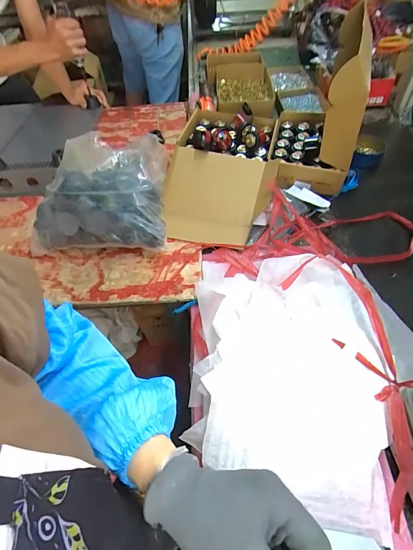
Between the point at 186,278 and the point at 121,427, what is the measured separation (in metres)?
0.430

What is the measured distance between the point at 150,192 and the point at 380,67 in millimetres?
871

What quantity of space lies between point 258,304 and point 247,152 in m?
0.488

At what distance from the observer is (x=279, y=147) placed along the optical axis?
879 mm

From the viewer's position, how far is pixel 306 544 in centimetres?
21.0

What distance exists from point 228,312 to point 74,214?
38.5 centimetres

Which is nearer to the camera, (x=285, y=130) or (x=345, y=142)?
(x=345, y=142)

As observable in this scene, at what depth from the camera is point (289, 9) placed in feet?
4.535

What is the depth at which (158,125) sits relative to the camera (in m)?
1.106

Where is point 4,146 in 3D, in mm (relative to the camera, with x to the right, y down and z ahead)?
(-858, -548, 1365)

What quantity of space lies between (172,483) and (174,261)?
0.504 meters

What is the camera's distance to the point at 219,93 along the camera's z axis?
118.4cm

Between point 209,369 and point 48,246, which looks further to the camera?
point 48,246

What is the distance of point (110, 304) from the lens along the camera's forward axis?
2.188ft

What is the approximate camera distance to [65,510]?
181 millimetres

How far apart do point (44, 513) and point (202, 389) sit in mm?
332

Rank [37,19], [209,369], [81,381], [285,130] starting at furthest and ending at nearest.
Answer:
[37,19]
[285,130]
[209,369]
[81,381]

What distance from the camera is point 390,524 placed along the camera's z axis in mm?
385

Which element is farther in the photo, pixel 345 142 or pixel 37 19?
pixel 37 19

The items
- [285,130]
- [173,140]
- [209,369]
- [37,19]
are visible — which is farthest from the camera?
[37,19]

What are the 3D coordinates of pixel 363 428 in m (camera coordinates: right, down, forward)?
(0.218, 0.213, 0.445)

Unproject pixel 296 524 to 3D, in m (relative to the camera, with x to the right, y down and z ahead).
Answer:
(0.060, 0.168, 0.215)

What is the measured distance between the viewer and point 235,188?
0.784m
